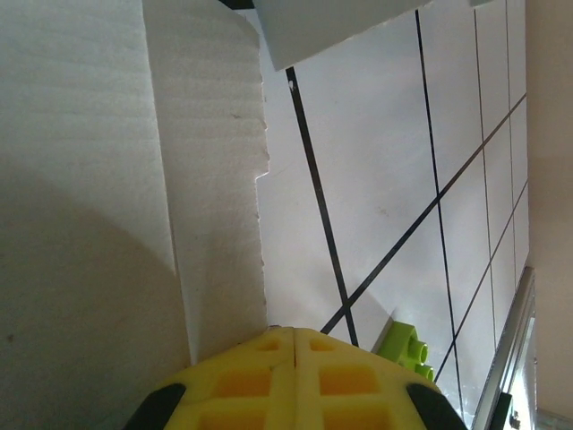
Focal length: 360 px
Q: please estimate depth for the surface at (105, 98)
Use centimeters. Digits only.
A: 6.4
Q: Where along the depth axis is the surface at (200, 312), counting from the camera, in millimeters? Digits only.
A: 79
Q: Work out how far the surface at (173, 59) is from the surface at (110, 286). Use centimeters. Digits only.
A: 4.7
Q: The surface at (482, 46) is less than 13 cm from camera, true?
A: Nope.
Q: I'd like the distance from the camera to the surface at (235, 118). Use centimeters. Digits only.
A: 8.5
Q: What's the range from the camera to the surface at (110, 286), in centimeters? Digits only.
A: 6.5
